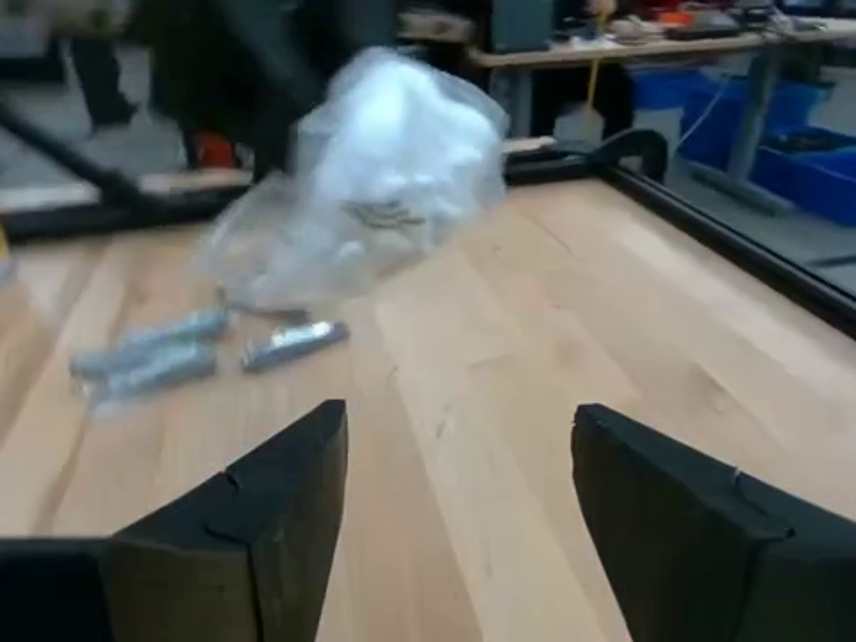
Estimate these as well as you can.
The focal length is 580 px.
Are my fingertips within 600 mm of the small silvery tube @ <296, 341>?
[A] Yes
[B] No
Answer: [A] Yes
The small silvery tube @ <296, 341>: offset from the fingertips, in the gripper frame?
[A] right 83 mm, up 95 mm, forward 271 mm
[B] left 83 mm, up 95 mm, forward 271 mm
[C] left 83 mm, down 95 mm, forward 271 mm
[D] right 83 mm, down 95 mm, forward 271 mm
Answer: [C] left 83 mm, down 95 mm, forward 271 mm
